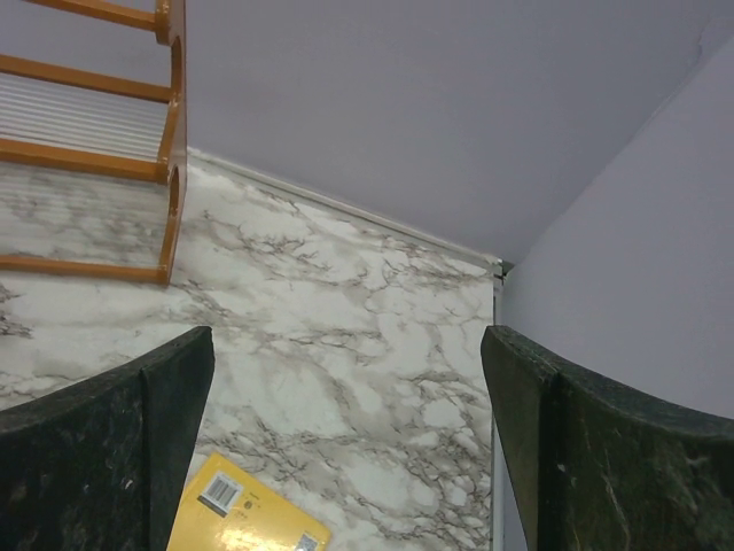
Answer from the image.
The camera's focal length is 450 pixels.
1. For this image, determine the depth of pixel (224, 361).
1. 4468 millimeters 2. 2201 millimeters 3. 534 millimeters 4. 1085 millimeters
3.
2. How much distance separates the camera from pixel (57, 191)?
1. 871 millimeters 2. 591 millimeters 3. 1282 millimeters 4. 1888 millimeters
2.
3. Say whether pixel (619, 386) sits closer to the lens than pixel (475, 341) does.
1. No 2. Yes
2.
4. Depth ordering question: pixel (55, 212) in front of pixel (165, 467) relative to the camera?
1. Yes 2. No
2.
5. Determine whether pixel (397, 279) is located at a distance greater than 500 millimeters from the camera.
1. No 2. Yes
2.
